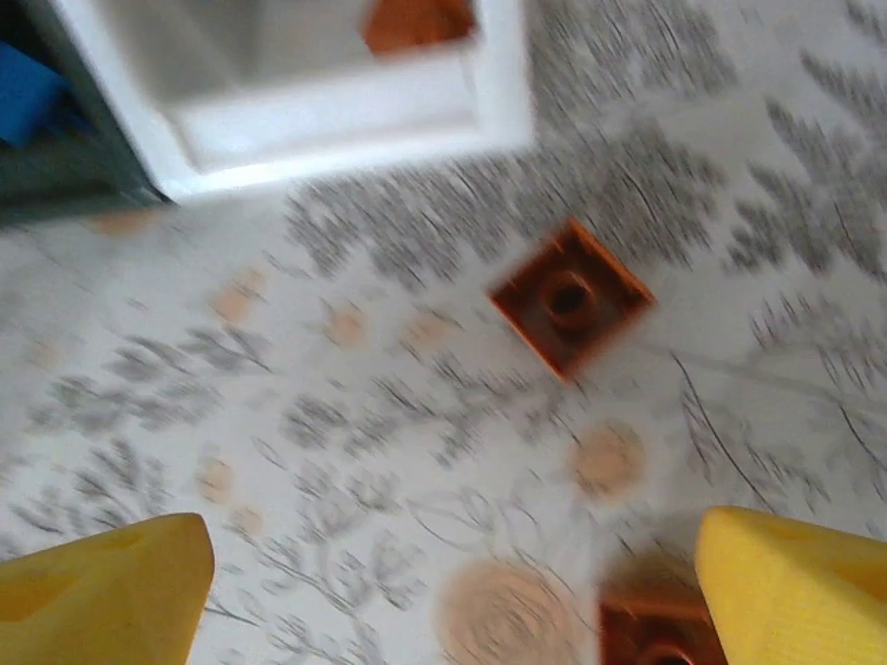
Q1. Should I advise someone starting from the blue block seen at (32, 86) to search to the left in the image for the orange-brown lego seen at (574, 298)?
A1. no

Q2. Camera's view: is rightward or leftward the way to push the blue block seen at (32, 86) so it ends up touching the orange-brown lego seen at (574, 298)?
A2. rightward

